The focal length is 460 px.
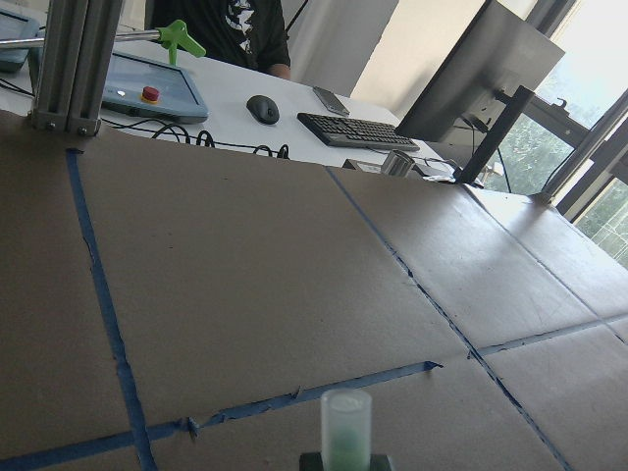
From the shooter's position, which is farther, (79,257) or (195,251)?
(195,251)

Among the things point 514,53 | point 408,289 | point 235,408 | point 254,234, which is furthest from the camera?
point 514,53

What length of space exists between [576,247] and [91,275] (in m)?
1.06

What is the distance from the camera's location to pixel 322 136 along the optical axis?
1.16 m

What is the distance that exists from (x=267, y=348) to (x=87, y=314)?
15.1 centimetres

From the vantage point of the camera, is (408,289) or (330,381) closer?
(330,381)

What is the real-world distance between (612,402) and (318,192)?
494mm

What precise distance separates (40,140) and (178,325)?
0.28m

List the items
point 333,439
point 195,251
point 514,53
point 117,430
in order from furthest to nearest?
point 514,53 > point 195,251 > point 117,430 > point 333,439

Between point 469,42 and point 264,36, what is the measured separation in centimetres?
98.6

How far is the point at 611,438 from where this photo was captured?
537mm

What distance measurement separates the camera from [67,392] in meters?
0.30

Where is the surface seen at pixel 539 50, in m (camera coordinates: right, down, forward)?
(0.543, -0.454, 1.101)

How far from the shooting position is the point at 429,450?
1.315 ft

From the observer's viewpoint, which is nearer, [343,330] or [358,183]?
[343,330]

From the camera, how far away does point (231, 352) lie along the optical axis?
389mm

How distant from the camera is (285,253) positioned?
0.54m

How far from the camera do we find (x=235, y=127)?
992mm

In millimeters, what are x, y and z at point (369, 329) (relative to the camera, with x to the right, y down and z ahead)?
(60, 99, 497)

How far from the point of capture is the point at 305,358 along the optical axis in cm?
42.2

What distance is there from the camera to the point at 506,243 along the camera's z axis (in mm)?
887

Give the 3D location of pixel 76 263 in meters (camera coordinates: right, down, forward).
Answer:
(-0.204, 0.022, 0.390)

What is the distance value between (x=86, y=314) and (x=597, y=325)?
30.98 inches
